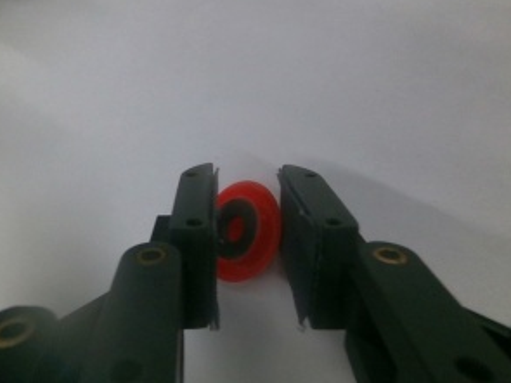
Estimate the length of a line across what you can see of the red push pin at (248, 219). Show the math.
Physical size ≈ 2.5 cm
Edges: (248, 181), (248, 278)
Size in pixels = 278 - 181 = 97 px
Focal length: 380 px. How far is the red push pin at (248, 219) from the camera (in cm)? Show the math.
Distance = focal length * physical size / size in pixels = 380 * 2.5 / 97 = 9.8 cm
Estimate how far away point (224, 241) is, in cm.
9.5
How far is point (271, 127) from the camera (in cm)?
13.1
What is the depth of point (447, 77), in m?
0.118
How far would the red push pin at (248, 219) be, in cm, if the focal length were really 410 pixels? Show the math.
Distance = focal length * physical size / size in pixels = 410 * 2.5 / 97 = 10.6 cm
